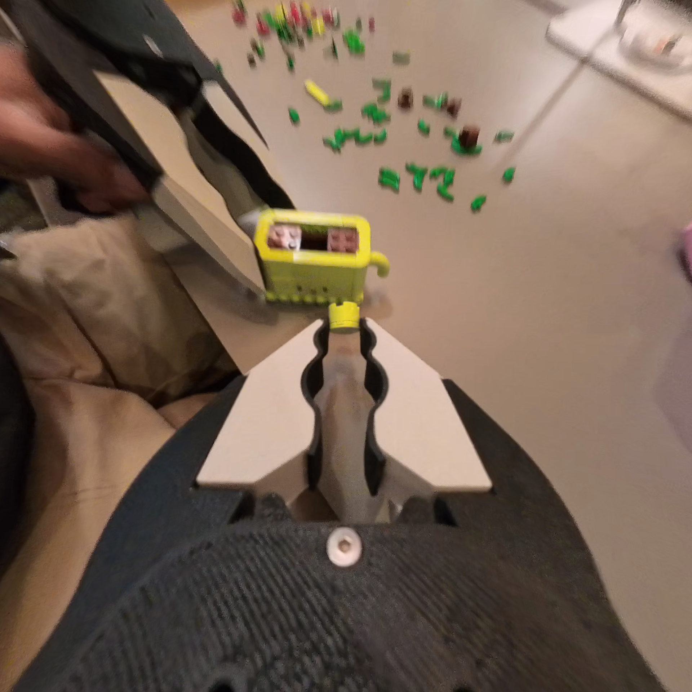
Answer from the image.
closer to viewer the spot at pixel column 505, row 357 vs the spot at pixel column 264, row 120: The spot at pixel column 505, row 357
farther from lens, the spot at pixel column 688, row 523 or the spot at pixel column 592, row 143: The spot at pixel column 592, row 143
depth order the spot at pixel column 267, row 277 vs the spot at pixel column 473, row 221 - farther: The spot at pixel column 473, row 221
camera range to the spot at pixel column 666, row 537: 15 cm
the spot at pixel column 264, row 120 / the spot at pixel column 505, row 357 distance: 29 cm
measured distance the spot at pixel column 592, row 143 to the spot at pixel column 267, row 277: 35 cm
